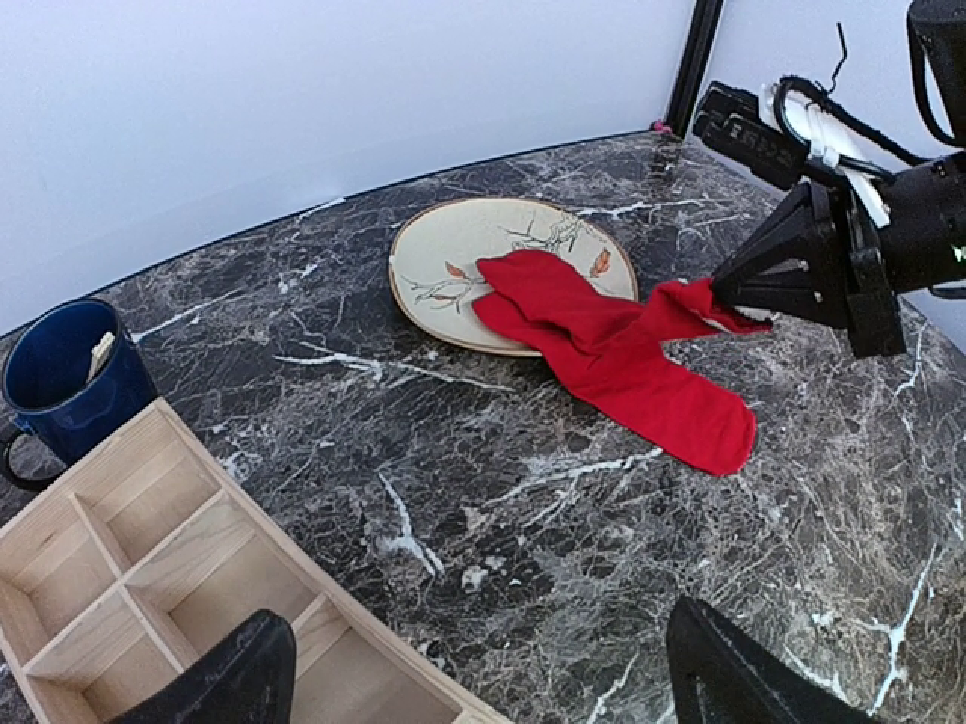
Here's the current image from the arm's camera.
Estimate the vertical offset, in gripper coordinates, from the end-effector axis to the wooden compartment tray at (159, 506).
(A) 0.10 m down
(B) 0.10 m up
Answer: (A)
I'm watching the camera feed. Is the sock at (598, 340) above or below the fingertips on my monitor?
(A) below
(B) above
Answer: (B)
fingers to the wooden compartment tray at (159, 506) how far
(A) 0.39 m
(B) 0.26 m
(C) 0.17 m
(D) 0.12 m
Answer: (B)
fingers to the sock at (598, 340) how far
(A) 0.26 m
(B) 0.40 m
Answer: (A)
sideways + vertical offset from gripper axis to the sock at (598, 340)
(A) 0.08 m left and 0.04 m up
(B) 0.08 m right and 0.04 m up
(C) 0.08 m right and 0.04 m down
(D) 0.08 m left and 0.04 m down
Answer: (C)
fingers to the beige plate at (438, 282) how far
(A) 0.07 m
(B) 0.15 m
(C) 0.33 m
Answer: (C)
